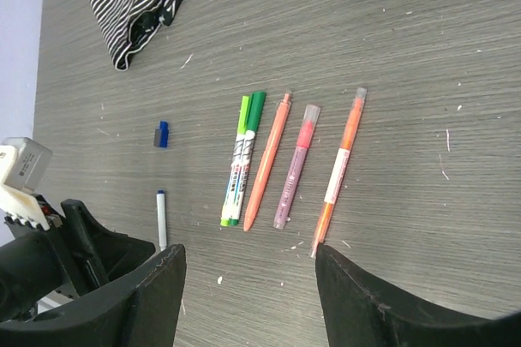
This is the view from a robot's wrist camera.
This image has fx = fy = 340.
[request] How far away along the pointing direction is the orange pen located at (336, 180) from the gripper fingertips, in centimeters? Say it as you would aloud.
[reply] thirteen centimetres
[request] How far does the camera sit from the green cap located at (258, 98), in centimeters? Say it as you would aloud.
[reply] thirty-four centimetres
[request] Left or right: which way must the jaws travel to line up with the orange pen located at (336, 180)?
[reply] right
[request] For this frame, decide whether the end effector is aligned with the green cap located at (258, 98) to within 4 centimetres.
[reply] no
